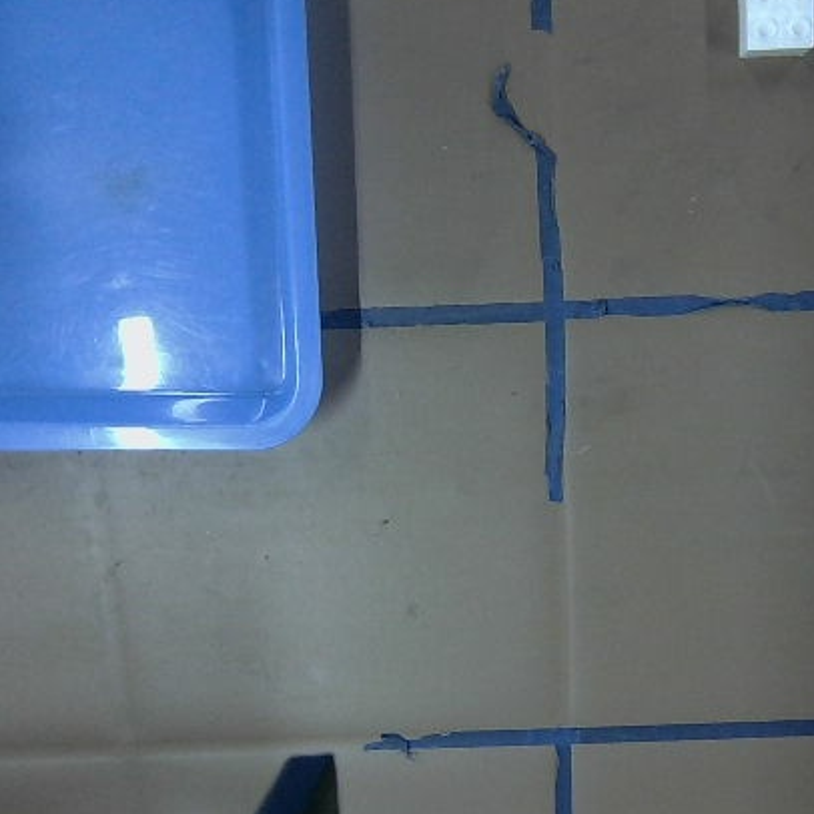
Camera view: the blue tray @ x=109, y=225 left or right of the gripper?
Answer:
Left.
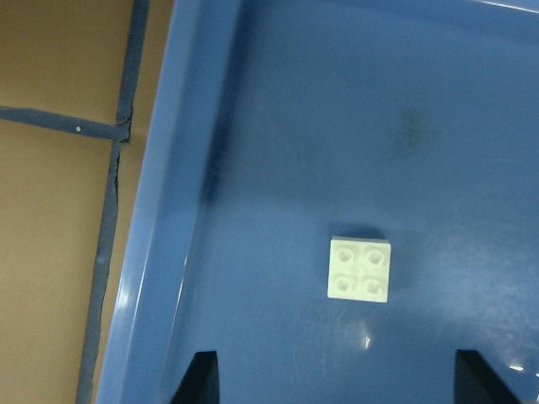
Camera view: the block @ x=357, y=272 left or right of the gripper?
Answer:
Right.
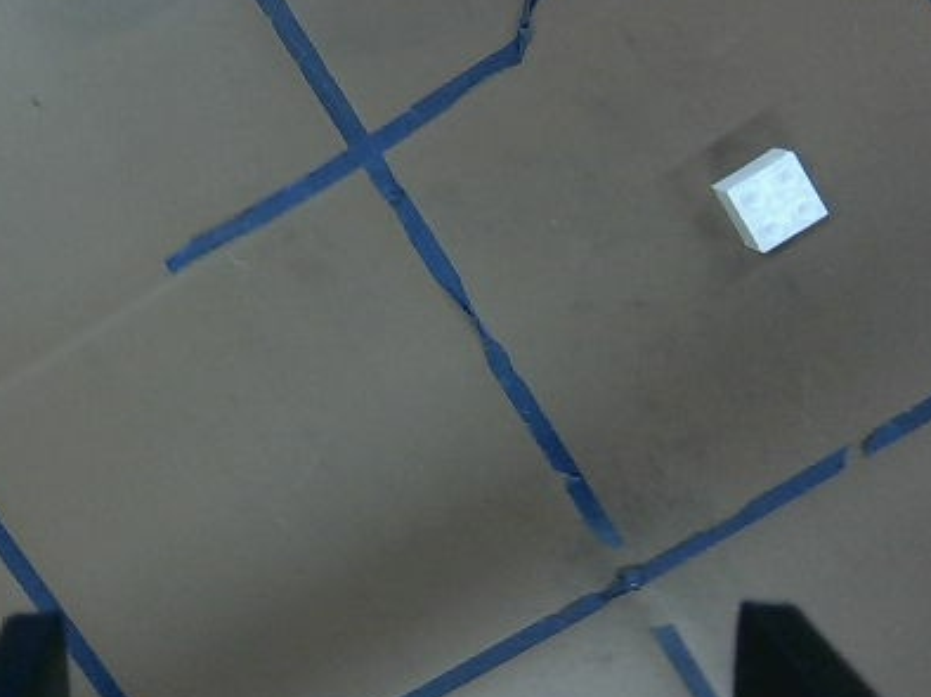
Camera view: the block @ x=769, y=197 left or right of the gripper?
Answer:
Right.
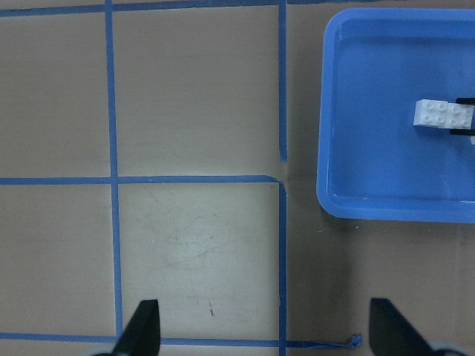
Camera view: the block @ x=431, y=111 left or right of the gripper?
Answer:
Right.
